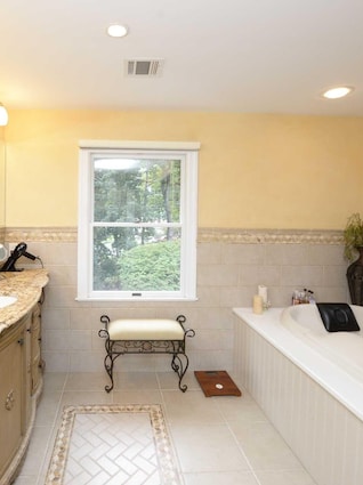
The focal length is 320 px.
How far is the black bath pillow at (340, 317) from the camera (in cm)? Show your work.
Edges: (316, 303), (359, 330)
Actual span ≈ 43.9 cm
Apparent span = √((359 - 316)² + (330 - 303)²) = 51 px
Depth = focal length · actual span / apparent span = 320 · 43.9 / 51 = 275.5 cm
